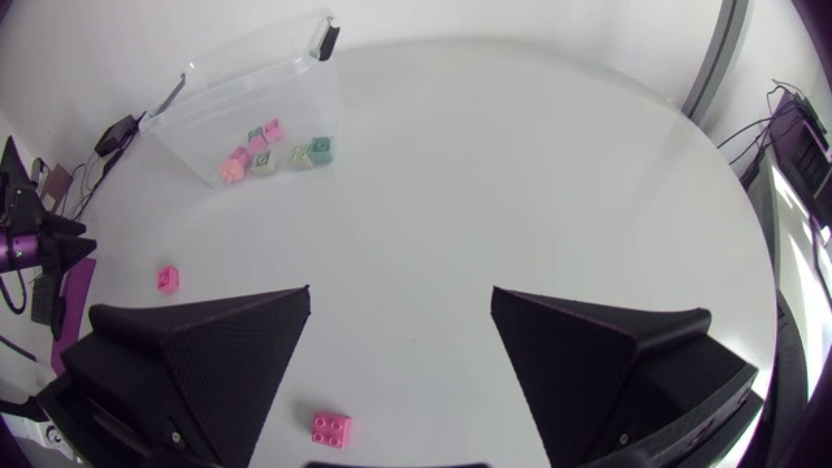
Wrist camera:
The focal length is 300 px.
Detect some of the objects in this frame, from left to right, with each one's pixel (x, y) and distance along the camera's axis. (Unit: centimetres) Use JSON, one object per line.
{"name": "pink toy brick", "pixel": [167, 281], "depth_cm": 31.9}
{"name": "pink toy brick", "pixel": [230, 170], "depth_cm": 39.6}
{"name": "light green toy brick", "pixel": [264, 163], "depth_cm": 38.9}
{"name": "clear plastic bin", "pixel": [267, 100], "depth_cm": 28.5}
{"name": "pink toy brick", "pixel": [272, 130], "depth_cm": 33.2}
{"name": "light green toy brick", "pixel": [299, 159], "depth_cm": 39.2}
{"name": "light green toy brick", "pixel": [320, 152], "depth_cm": 38.8}
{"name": "pink toy brick", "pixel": [329, 429], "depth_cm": 21.4}

